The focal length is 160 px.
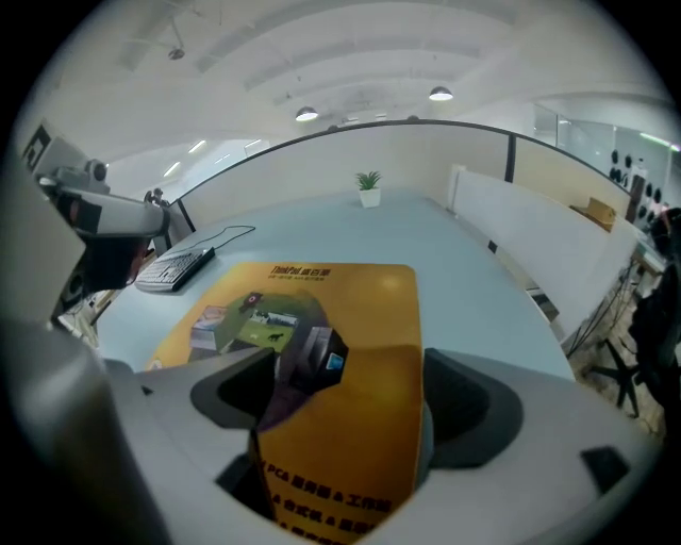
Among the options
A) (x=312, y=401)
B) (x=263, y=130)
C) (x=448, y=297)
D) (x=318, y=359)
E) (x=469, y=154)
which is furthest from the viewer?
(x=263, y=130)

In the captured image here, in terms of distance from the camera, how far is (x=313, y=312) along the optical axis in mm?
148

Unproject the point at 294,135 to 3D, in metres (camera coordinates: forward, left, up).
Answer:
(4.708, 1.962, 4.959)

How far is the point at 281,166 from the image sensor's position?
0.59 metres

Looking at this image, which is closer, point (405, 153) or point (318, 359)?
point (318, 359)

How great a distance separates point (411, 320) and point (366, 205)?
33.8cm

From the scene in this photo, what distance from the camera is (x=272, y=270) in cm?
21.6

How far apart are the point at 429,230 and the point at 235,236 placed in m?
0.48

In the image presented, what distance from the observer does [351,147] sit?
0.52 m

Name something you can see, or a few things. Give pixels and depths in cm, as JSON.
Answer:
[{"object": "small potted plant", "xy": [368, 190], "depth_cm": 36.1}]

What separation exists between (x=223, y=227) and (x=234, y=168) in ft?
1.02

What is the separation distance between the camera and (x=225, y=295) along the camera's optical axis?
18.6 centimetres

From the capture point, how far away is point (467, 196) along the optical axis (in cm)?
26.8

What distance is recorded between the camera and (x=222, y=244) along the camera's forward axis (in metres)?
0.37

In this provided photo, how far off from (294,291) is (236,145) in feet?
21.08

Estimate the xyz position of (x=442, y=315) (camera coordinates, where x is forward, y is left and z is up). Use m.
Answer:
(0.125, -0.083, -0.040)

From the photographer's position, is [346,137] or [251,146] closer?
[346,137]

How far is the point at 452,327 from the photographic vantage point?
0.374ft
